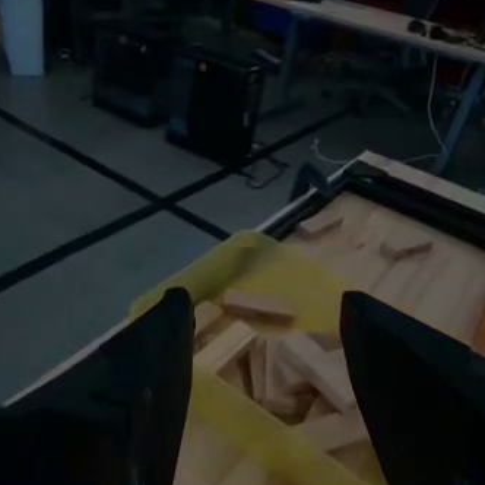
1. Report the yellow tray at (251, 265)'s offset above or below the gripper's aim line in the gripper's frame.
157 millimeters down
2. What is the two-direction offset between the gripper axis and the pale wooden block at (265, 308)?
24 millimeters right, 184 millimeters down
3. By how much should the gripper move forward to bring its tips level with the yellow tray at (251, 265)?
around 388 millimeters
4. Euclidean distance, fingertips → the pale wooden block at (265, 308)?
around 385 millimeters
